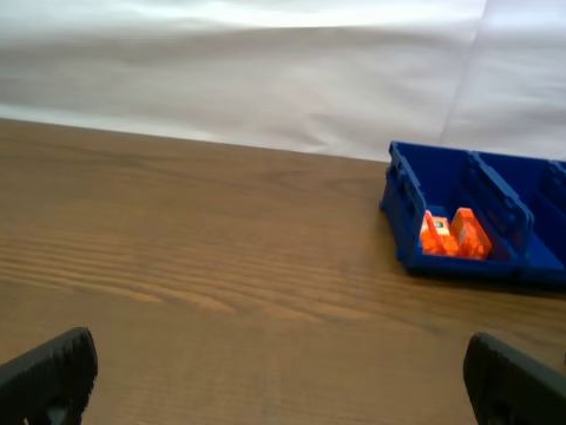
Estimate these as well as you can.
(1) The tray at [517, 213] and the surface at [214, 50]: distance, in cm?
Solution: Roughly 41.9cm
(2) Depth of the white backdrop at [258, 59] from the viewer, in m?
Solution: Roughly 0.528m
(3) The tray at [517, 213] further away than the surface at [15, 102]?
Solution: No
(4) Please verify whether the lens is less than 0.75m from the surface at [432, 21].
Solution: Yes
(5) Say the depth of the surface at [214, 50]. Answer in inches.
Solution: Roughly 20.7in
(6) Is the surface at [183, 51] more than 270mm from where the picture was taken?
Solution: Yes
